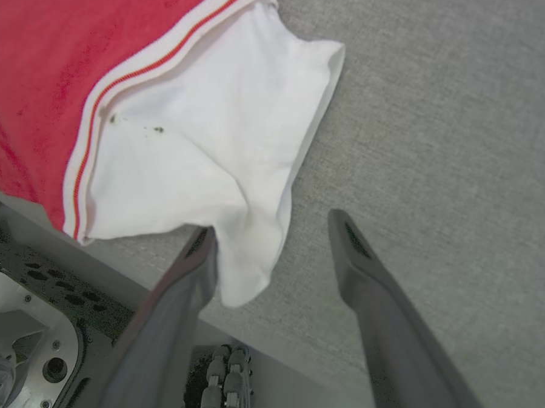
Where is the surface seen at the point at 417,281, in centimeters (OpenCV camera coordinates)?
(6.7, 3.6, 13.6)

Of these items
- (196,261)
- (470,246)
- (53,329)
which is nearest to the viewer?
(196,261)

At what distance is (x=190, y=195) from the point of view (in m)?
0.13

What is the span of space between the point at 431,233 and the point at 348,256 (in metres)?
0.07

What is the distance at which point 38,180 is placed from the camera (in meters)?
0.14

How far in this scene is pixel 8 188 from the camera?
14.3 cm

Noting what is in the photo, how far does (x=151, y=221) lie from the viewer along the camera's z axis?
0.440 ft

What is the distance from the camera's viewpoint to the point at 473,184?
0.13 meters

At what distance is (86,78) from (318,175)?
0.12m

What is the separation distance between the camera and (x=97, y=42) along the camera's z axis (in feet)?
0.46

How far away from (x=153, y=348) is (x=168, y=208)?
0.08 m

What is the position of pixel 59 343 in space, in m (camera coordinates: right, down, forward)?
(-0.264, 0.174, 0.360)

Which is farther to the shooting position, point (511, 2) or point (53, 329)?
point (53, 329)

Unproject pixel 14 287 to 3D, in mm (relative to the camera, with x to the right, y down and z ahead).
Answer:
(-339, 110, 380)

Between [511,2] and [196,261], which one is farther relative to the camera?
[511,2]

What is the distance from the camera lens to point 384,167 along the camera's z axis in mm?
136

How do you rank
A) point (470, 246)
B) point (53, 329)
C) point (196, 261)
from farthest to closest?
point (53, 329) > point (470, 246) > point (196, 261)

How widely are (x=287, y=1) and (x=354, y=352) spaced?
0.565 feet

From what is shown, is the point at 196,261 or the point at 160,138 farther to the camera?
the point at 160,138

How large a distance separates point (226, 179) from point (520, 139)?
0.14 metres

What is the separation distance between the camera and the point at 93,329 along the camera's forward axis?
1.254ft

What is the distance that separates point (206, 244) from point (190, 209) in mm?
44

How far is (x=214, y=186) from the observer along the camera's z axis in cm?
13.0
